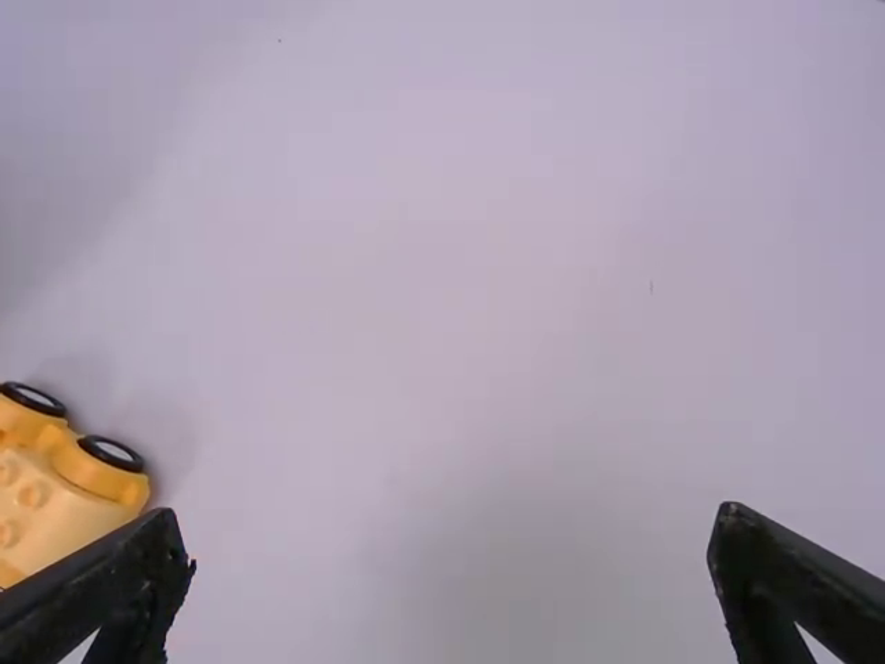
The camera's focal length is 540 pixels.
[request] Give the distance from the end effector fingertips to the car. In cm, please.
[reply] 18.3 centimetres
